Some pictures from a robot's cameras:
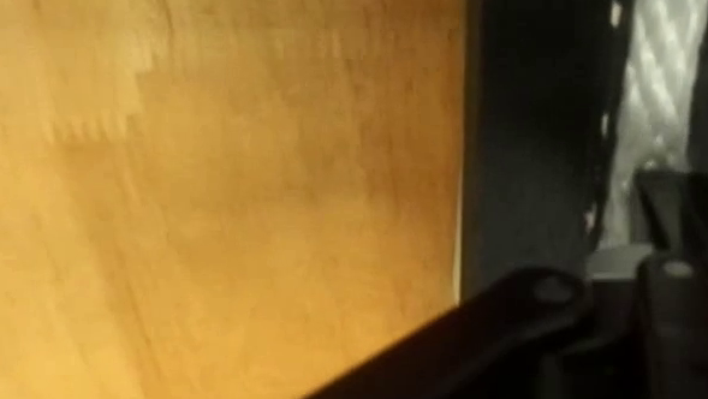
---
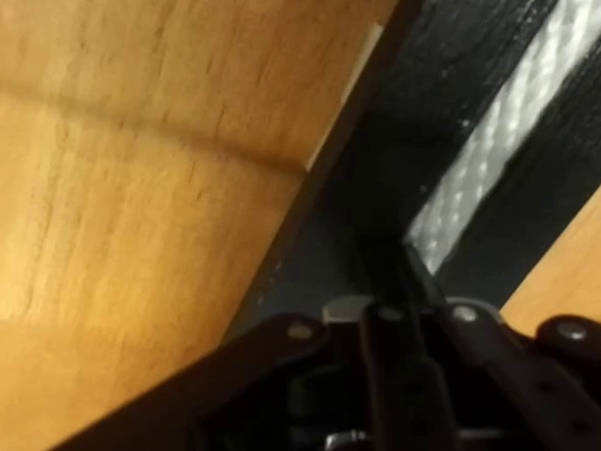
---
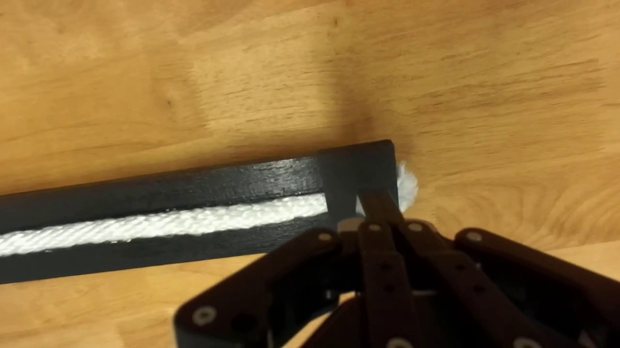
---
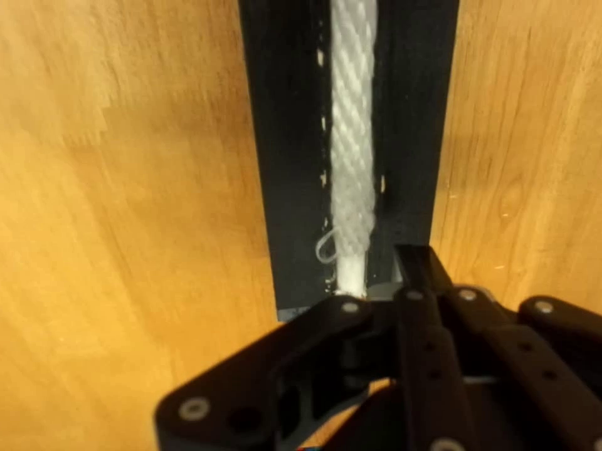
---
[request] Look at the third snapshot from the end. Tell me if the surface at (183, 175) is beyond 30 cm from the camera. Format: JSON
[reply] {"answer": false}
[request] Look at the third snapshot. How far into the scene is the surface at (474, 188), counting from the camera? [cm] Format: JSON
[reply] {"answer_cm": 29.3}
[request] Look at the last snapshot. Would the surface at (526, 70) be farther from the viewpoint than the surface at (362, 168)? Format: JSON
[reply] {"answer": true}
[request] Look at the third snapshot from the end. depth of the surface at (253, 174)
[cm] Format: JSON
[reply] {"answer_cm": 21.7}
